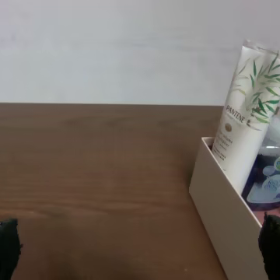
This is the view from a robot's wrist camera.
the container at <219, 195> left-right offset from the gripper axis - right: 9.0 cm
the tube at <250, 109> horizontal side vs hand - right
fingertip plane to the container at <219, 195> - 14.5 cm
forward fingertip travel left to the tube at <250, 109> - 16.2 cm
